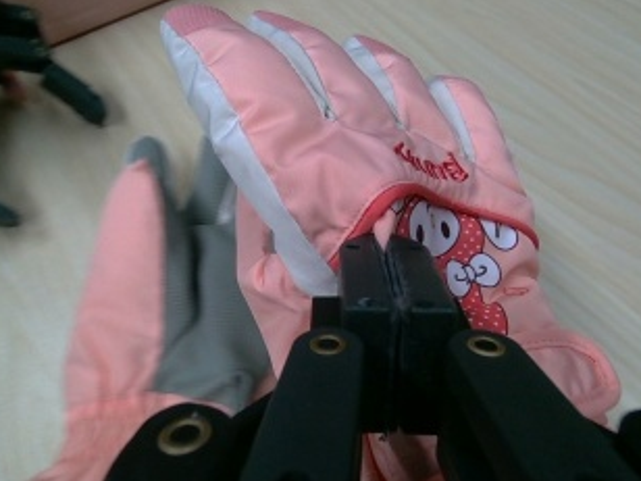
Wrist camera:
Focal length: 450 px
[request] Work out how far the pink glove near (342, 134) is from the camera's viewpoint.
A. 57 mm
B. 256 mm
C. 121 mm
[reply] C. 121 mm
[request] The point at (569, 280) to the pink glove near (342, 134), how far?
A. 35 mm
B. 75 mm
C. 158 mm
[reply] C. 158 mm
[request] What depth would a depth sensor at the camera report for the point at (15, 290)?
A. 243 mm
B. 650 mm
C. 149 mm
D. 397 mm
[reply] A. 243 mm
[request] Tell me the distance between the camera and the point at (590, 30).
A. 516 mm
B. 299 mm
[reply] B. 299 mm
[request] Is the point at (608, 223) at less than 120 mm from the camera?
A. No
B. Yes
[reply] A. No
[request] Who is nearer to the camera, the point at (173, 23) or the point at (569, 280)?
A. the point at (569, 280)
B. the point at (173, 23)
[reply] B. the point at (173, 23)
